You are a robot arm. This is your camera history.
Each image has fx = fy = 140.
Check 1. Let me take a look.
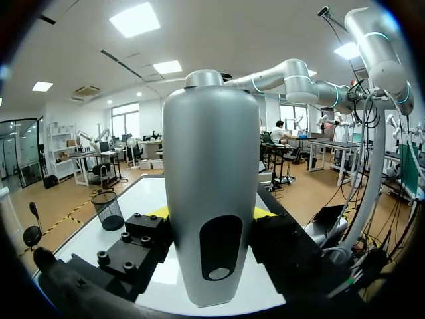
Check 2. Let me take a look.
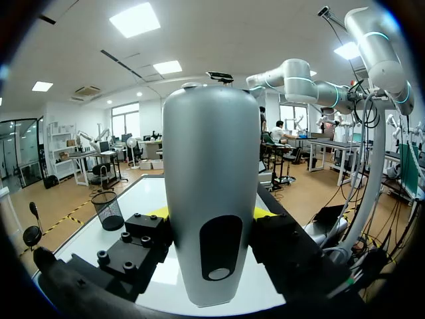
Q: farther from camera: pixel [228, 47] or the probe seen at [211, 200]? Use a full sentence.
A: Depth comparison of pixel [228, 47] and the probe seen at [211, 200]: the farther is pixel [228, 47].
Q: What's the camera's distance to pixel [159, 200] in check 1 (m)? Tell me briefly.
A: Pixel [159, 200] in check 1 is at a depth of 0.50 metres.
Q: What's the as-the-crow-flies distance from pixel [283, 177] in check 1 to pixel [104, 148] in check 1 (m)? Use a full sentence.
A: Measured in 3D, the distance from pixel [283, 177] in check 1 to pixel [104, 148] in check 1 is 3.71 metres.
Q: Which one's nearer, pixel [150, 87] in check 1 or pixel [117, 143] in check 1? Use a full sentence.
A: Pixel [150, 87] in check 1 and pixel [117, 143] in check 1 differ in depth, and the closer of them is pixel [150, 87] in check 1.
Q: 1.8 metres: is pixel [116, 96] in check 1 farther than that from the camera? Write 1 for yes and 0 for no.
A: 1
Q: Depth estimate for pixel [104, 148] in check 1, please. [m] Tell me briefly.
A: Pixel [104, 148] in check 1 sits 2.31 metres from the camera.
